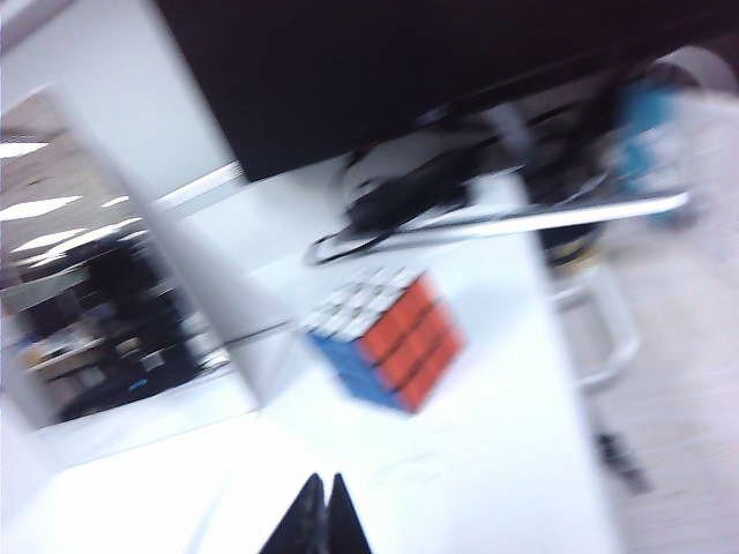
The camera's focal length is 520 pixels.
What is the Euclidean distance between the cube near column 387, row 339 and the surface at column 516, row 331? about 3.2 inches
What is the Euclidean distance between the surface at column 669, row 75 and the surface at column 119, row 459? about 18.8 inches
What is the Euclidean distance between the surface at column 224, row 45 and the surface at column 543, row 455? about 18.7 inches
What is the Euclidean distance between the surface at column 346, row 478 and the surface at column 355, row 46? about 13.4 inches
How far into the scene is the surface at column 543, row 455, counting from the camera? about 8.7 inches
how far away is the cube near column 387, row 339 from the camera in this shot about 10.3 inches
